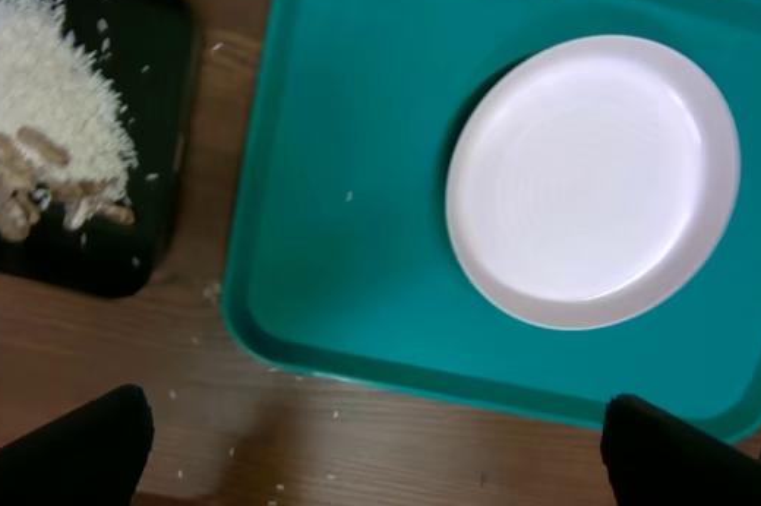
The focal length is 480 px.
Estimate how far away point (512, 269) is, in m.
0.325
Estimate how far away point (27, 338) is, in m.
0.331
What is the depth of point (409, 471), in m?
0.372
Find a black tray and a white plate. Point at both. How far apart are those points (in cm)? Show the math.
Black tray: pixel (103, 266), depth ≈ 31.8 cm
White plate: pixel (593, 184), depth ≈ 31.8 cm
Offset across the image ≈ 33.4 cm
Depth offset = 31.8 - 31.8 = 0.0 cm
Distance = √(offset across the image² + depth offset²) = √(33.4² + 0.0²) = 33.4 cm
